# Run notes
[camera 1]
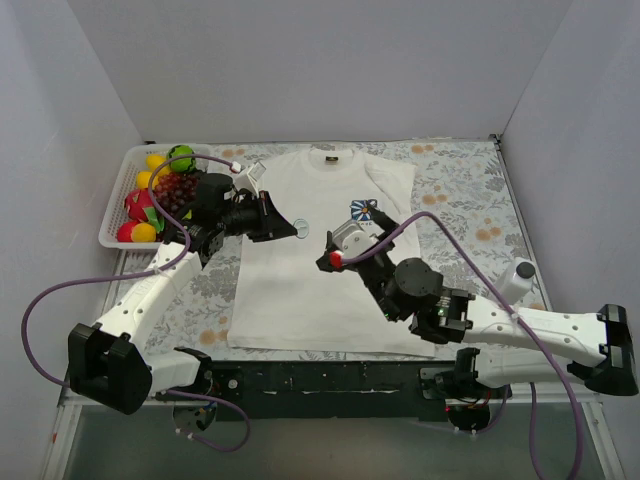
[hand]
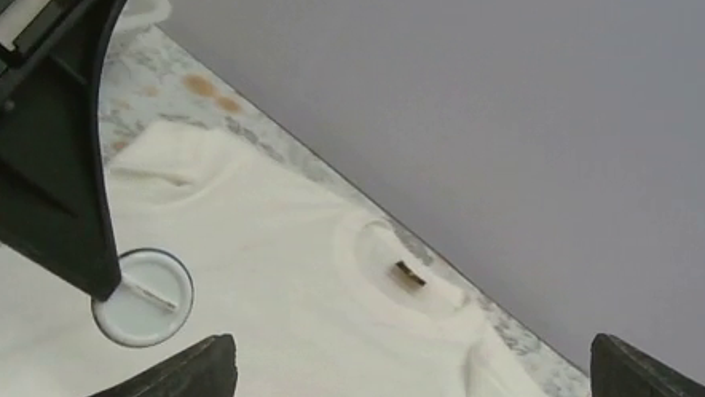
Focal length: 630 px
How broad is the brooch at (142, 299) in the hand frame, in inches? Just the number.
1.3

